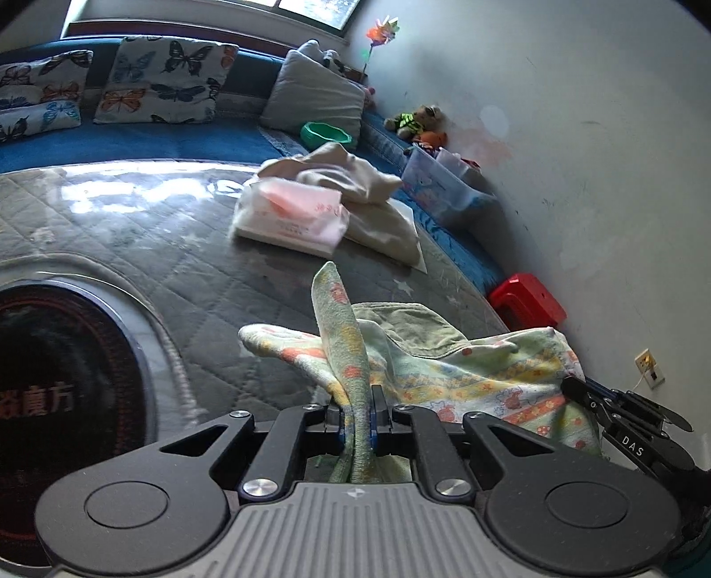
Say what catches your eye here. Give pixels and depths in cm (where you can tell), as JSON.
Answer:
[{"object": "dark round inset", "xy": [58, 391]}, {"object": "grey quilted table", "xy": [186, 266], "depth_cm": 28.8}, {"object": "small green patterned garment", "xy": [467, 369]}]

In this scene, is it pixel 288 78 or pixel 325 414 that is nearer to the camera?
pixel 325 414

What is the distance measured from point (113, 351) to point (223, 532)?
0.226 m

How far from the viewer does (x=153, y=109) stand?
3.550ft

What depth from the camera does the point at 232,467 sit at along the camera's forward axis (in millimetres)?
72

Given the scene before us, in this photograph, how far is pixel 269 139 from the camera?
142.2 cm

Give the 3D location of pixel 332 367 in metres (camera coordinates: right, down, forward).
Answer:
(-0.012, 0.025, 0.149)

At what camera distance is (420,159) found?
150.6cm

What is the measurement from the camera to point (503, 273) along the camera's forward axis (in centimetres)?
152.0

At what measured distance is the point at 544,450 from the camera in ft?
0.231

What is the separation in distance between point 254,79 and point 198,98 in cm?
35.9

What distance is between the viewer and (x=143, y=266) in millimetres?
262

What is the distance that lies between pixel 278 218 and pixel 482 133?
5.386 feet

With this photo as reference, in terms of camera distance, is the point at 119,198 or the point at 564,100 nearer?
the point at 119,198

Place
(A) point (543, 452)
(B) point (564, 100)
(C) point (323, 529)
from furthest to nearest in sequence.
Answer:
1. (B) point (564, 100)
2. (A) point (543, 452)
3. (C) point (323, 529)

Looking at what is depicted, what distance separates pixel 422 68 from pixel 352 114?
0.602 metres

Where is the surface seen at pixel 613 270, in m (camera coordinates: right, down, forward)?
(1.148, -0.184, 1.147)

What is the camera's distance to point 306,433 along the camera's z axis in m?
0.096
